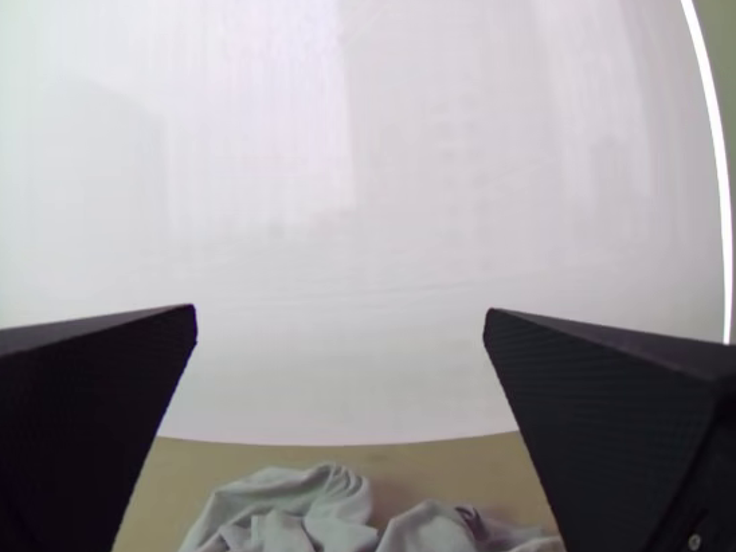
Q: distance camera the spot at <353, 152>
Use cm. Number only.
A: 59.9
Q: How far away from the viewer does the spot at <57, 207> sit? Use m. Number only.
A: 0.633
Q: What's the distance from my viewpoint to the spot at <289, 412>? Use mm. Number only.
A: 633
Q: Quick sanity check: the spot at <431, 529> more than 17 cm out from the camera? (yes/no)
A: Yes
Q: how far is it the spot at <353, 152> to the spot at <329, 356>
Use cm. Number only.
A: 27.8
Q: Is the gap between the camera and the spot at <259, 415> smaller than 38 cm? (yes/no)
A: No
